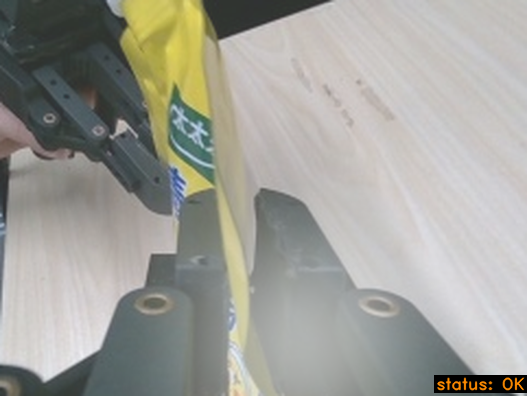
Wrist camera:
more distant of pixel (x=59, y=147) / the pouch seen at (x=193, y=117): pixel (x=59, y=147)
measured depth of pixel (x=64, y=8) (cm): 22
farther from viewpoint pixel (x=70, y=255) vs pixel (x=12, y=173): pixel (x=12, y=173)
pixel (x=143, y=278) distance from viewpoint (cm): 29
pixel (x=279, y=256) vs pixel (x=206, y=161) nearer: pixel (x=279, y=256)
